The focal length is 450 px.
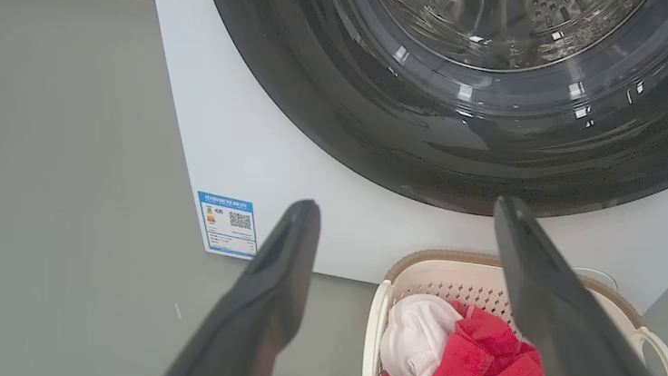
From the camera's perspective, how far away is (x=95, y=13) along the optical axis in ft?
3.676

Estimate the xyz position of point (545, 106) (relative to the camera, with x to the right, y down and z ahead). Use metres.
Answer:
(0.207, -0.080, 0.411)

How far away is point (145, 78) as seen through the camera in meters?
0.955

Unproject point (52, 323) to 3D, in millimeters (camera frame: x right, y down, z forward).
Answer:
(-331, 161, 582)

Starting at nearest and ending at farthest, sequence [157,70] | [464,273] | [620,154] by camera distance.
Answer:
[620,154]
[464,273]
[157,70]

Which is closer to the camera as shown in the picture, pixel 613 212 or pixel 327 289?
pixel 613 212

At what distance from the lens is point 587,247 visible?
19.65 inches

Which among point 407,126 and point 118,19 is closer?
point 407,126

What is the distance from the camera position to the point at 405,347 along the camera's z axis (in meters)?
0.490

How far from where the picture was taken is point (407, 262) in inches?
20.30

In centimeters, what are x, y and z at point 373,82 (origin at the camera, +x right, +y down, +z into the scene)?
(3.8, -10.4, 43.3)

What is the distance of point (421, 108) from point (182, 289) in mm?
404

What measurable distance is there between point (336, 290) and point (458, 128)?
1.063ft

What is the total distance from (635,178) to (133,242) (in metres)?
0.639

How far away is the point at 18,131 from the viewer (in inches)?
31.70

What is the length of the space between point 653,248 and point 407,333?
0.988 feet

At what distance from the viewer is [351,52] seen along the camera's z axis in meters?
0.421

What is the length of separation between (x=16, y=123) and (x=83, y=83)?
145mm

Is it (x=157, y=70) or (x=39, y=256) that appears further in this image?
(x=157, y=70)

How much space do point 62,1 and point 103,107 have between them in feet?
1.550

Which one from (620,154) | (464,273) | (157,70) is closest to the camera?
(620,154)

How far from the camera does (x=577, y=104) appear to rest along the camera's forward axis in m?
0.401

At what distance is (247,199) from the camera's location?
1.906ft
